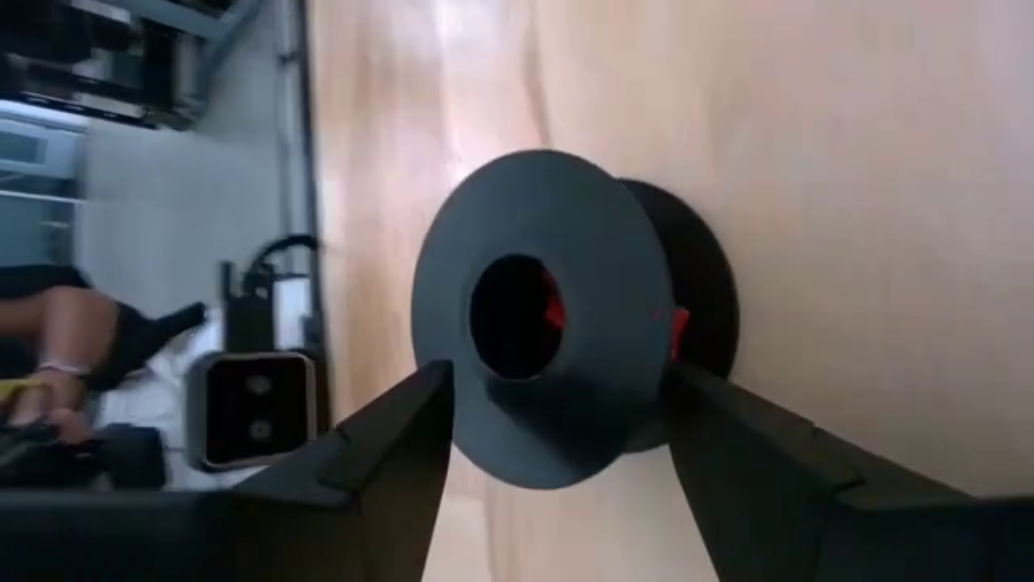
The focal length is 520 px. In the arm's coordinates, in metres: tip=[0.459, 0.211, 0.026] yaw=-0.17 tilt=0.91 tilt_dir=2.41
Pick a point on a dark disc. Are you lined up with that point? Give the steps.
Dark disc: pixel (558, 387)
Spot straight below the gripper: (565, 375)
Offset right in the picture ~ 0.006 m
Offset up in the picture ~ -0.001 m
Picture right, in the arm's axes = (cos(yaw), sin(yaw)) = (cos(-0.17), sin(-0.17)) = (0.986, -0.169)
Picture up, in the arm's axes = (-sin(yaw), cos(yaw)) = (0.169, 0.986)
Move = offset right * picture right + offset up * picture up = 0.006 * (0.986, -0.169) + (-0.001) * (0.169, 0.986) = (0.006, -0.002) m
Goal = tip + move = (0.459, 0.211) + (0.006, -0.002) = (0.465, 0.209) m
Distance to move = sqrt(0.006**2 + (-0.002)**2) = 0.006 m
Lined up (within 0.02 m)? 0.006 < 0.02, so yes
